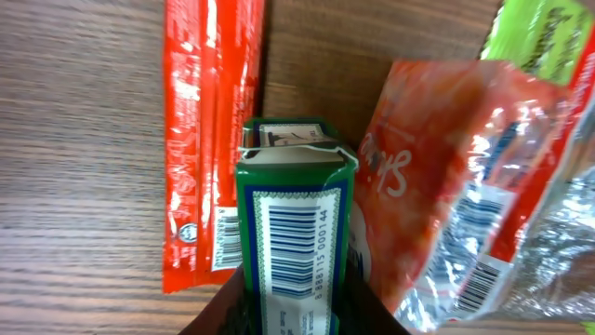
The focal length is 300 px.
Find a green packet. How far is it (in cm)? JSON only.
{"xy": [296, 167], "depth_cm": 5.9}
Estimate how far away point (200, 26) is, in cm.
8.9
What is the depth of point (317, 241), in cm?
6.4
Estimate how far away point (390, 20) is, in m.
0.105
